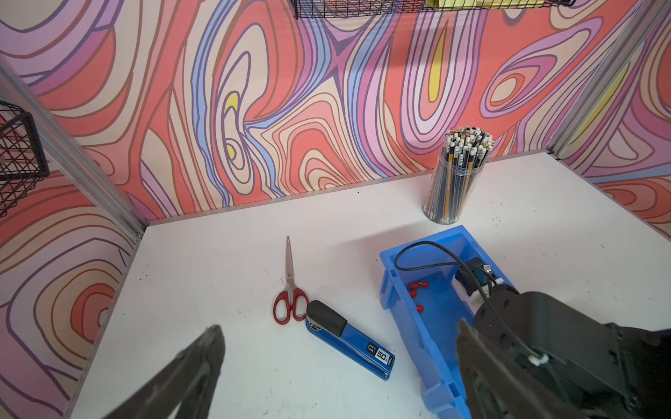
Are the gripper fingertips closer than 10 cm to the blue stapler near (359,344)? Nope.
